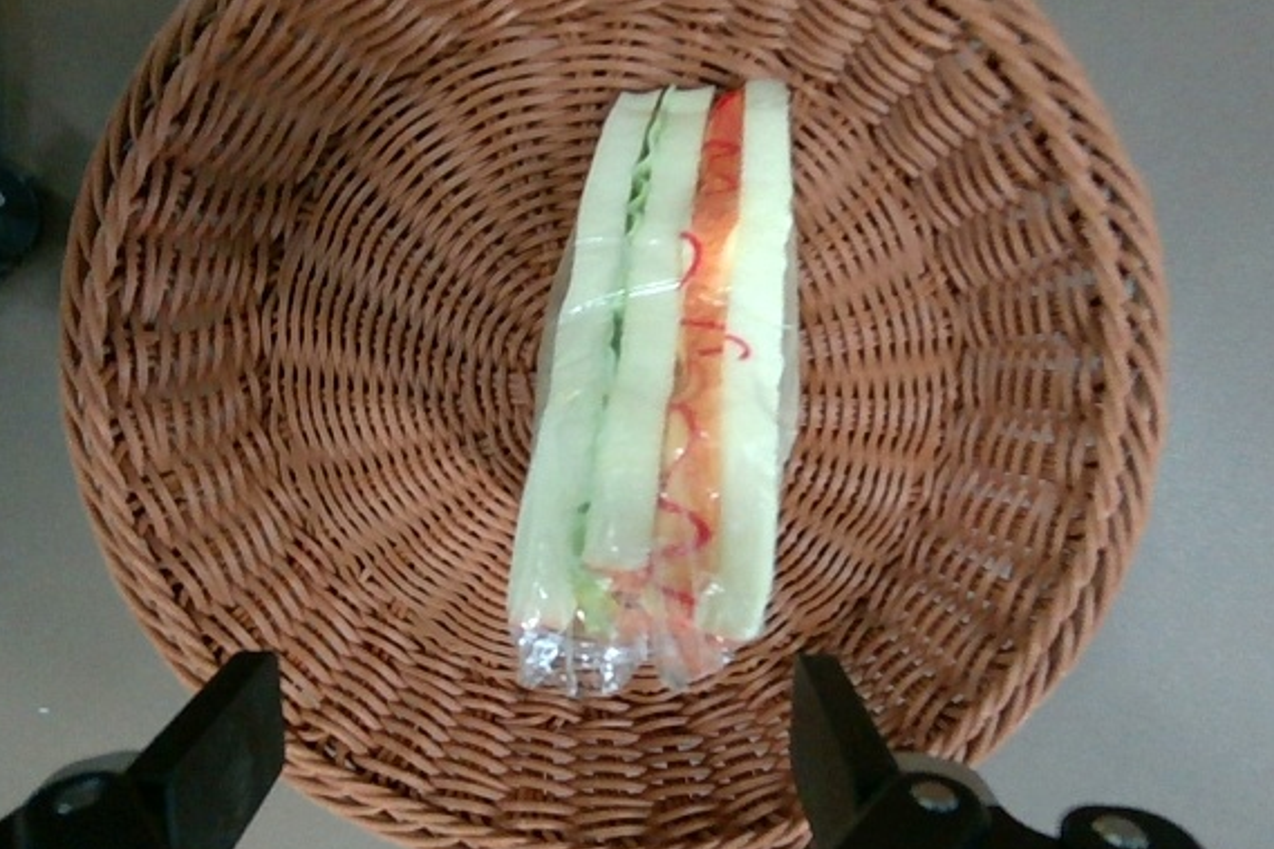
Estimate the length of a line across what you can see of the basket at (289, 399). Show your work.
True span ~ 28.8 cm
Opposite edges: (61, 365), (1163, 365)
Span in the image = 1163 - 61 = 1102 px
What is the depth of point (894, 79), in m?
0.229
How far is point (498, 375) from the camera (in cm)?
26.7
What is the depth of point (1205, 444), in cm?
27.7
